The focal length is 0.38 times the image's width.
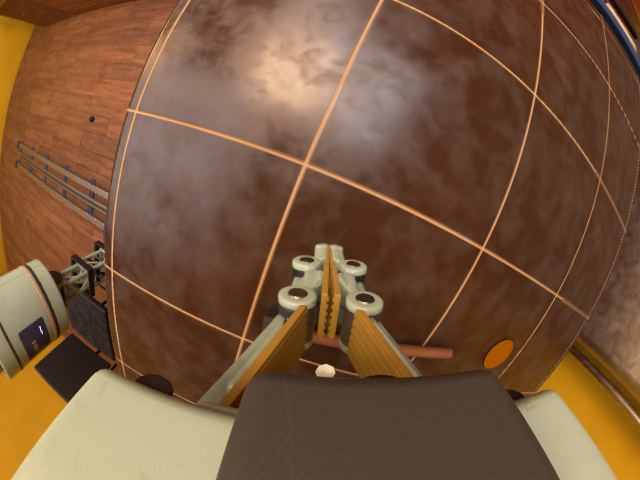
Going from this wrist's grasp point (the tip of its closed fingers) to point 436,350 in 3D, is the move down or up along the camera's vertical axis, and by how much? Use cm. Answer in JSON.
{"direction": "down", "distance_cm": 13.7}

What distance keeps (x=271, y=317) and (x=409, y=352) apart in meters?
0.195

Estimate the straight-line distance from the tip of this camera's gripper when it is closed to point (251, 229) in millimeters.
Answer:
114

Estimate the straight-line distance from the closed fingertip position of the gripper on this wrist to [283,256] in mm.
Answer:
90

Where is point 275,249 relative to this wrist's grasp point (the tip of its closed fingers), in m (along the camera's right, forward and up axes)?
(-0.058, 0.073, 0.014)

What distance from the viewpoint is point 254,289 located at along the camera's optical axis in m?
0.292

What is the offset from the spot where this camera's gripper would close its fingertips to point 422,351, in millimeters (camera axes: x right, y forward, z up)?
(139, 96, -133)

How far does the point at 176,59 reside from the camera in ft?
0.686

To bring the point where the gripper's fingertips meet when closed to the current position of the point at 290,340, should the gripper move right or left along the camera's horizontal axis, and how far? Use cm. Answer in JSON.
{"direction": "left", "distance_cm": 2.0}

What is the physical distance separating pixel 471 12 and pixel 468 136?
198 millimetres

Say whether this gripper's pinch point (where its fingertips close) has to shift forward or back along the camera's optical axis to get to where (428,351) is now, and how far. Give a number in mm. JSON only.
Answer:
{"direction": "forward", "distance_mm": 96}

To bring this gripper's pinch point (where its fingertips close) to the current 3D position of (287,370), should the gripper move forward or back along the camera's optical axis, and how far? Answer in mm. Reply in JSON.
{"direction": "back", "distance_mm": 102}

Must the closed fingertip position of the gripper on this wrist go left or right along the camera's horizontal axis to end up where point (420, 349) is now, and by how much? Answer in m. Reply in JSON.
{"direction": "right", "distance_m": 0.136}

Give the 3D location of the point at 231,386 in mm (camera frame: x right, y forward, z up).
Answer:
(-28, 64, -47)

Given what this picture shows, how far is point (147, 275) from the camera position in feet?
0.960

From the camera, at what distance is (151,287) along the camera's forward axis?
0.978 feet

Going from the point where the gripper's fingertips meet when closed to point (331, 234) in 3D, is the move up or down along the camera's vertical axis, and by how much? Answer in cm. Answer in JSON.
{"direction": "up", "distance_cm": 3.2}

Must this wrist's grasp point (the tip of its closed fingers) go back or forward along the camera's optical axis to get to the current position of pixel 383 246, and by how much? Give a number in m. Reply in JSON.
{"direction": "forward", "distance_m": 0.069}

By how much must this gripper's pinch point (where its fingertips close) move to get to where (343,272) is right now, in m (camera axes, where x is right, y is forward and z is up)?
(0.010, -0.035, 0.003)

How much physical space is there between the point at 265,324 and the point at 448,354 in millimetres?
269
